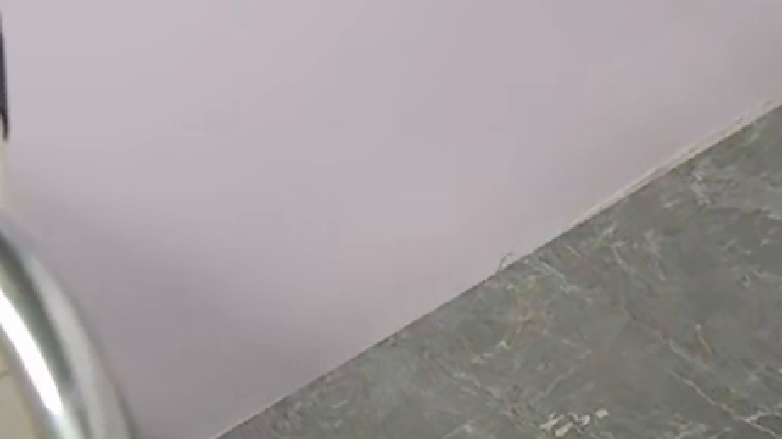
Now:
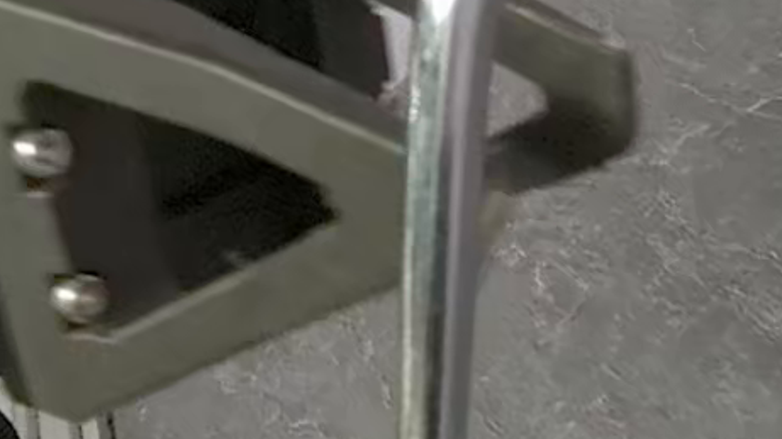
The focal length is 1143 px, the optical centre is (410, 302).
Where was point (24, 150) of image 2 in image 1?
moved
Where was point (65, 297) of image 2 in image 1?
moved
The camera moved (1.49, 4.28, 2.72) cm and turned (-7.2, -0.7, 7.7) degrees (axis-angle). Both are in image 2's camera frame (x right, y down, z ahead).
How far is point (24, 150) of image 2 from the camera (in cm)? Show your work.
Match in image 1: it moved, so can't triangulate
Depth ≈ 16.0 cm
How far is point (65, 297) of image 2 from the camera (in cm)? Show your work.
Match in image 1: it moved, so can't triangulate
Depth ≈ 16.7 cm
